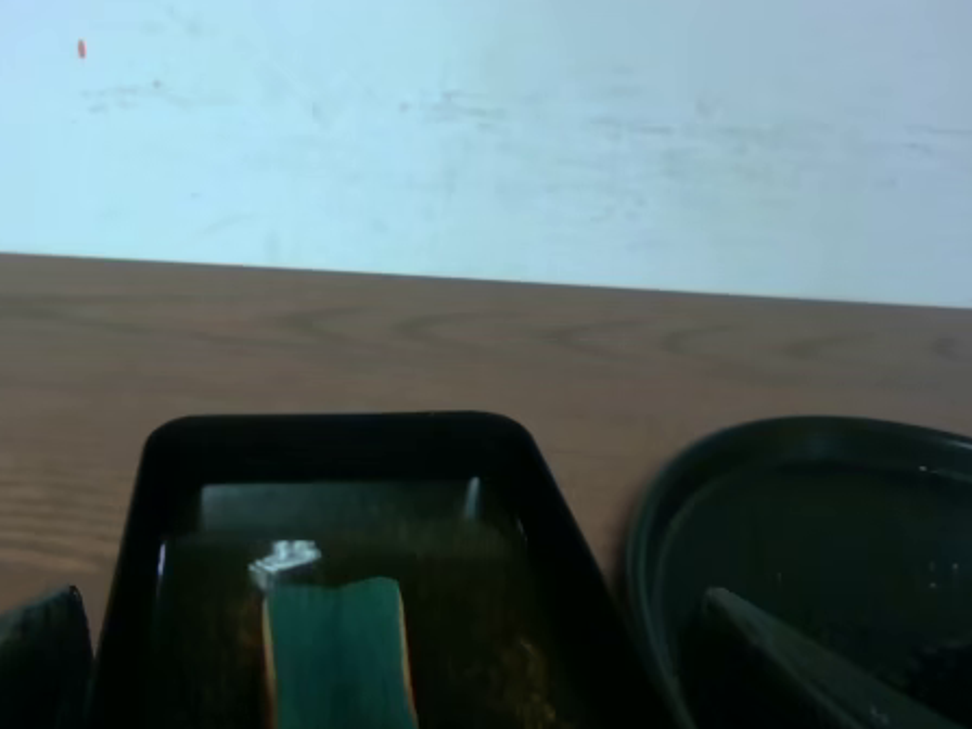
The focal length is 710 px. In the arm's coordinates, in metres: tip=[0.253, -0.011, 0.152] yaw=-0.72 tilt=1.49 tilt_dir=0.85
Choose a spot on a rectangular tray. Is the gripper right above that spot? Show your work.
Rectangular tray: at (417, 495)
Going straight down, the gripper lands: below the picture
Error right in the picture ~ 0.030 m
Error up in the picture ~ 0.218 m
Picture right, in the arm's axes = (cos(yaw), sin(yaw)) = (cos(-0.72), sin(-0.72)) = (0.752, -0.659)
Picture up, in the arm's axes = (-sin(yaw), cos(yaw)) = (0.659, 0.752)
Move = error right * picture right + error up * picture up = 0.030 * (0.752, -0.659) + 0.218 * (0.659, 0.752) = (0.166, 0.144) m
Goal = tip + move = (0.253, -0.011) + (0.166, 0.144) = (0.419, 0.133) m
Distance to move = sqrt(0.166**2 + 0.144**2) = 0.220 m
Lined up (within 0.02 m)? 0.220 >= 0.02, so no
